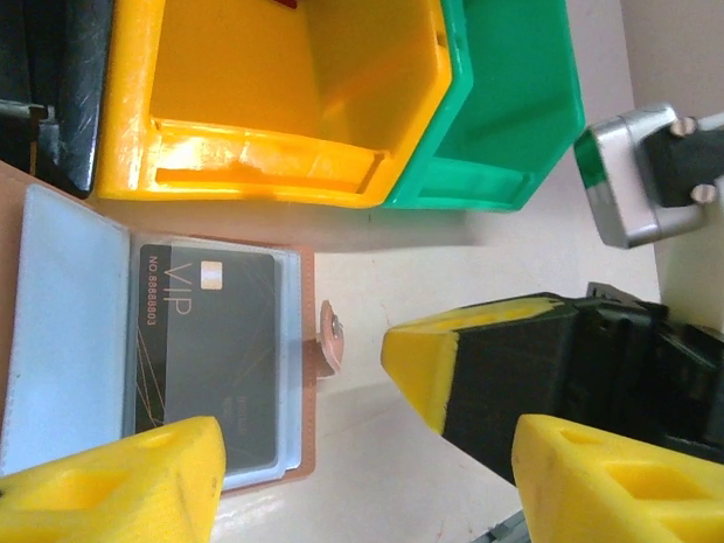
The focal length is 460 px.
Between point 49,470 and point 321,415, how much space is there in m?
0.156

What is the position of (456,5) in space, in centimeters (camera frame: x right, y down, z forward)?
(3.9, -10.9, 18.6)

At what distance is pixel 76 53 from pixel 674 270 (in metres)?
0.184

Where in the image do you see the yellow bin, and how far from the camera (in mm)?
(255,181), 170 mm

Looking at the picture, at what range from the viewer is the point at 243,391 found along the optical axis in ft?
0.602

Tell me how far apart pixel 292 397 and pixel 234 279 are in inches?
2.26

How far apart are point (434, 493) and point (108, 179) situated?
23.1 cm

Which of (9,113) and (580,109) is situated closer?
(9,113)

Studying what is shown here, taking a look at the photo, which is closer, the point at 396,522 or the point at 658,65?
the point at 396,522

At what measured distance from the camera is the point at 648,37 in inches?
23.43

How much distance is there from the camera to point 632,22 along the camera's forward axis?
23.92 inches

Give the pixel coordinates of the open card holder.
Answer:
(68, 340)

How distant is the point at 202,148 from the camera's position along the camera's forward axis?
0.488ft

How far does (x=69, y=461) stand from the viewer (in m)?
0.072

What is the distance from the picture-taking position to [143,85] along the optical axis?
0.402ft

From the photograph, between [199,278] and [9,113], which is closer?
[9,113]

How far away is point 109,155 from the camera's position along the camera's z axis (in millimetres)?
131

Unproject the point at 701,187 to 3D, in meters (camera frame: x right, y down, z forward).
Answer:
(0.097, -0.024, 0.131)

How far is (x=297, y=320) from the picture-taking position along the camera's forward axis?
205mm
